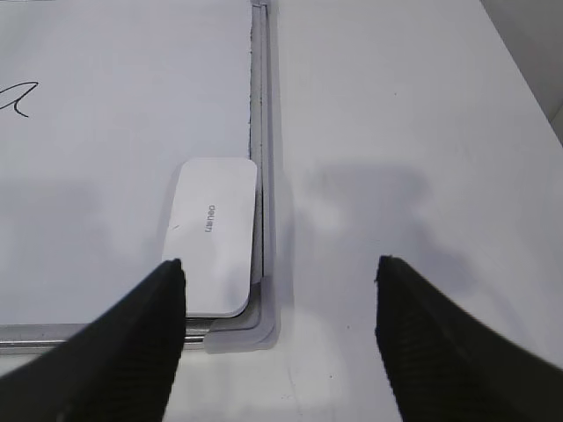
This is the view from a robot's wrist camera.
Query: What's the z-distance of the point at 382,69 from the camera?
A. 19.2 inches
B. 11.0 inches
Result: A. 19.2 inches
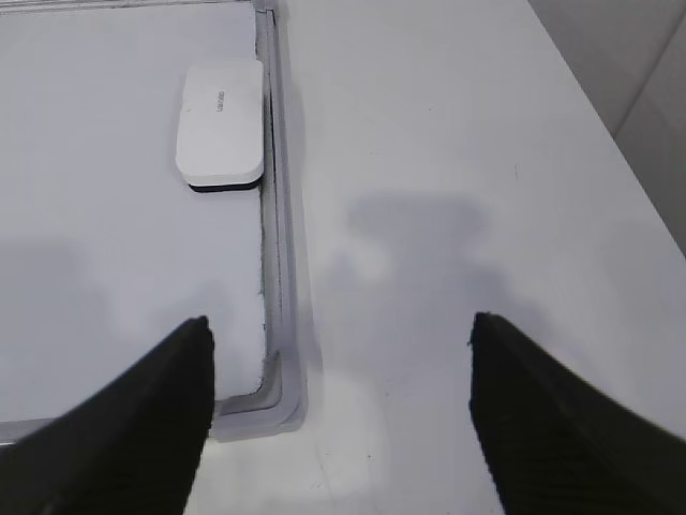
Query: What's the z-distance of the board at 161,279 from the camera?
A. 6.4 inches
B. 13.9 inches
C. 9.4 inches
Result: B. 13.9 inches
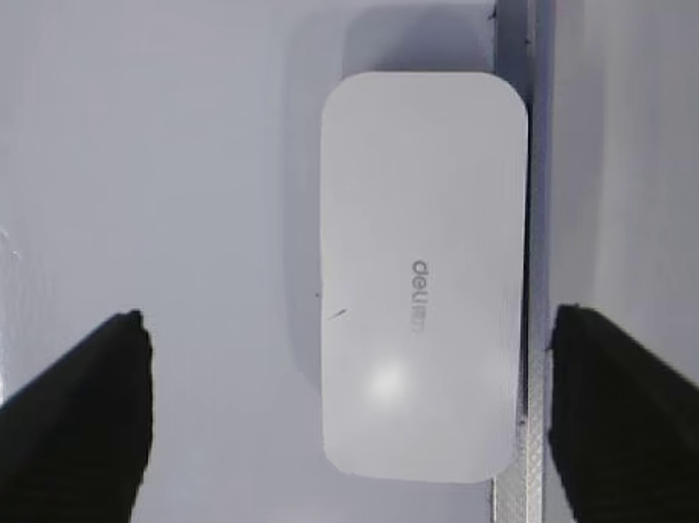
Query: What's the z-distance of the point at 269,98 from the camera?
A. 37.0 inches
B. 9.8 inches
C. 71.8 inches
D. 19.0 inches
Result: B. 9.8 inches
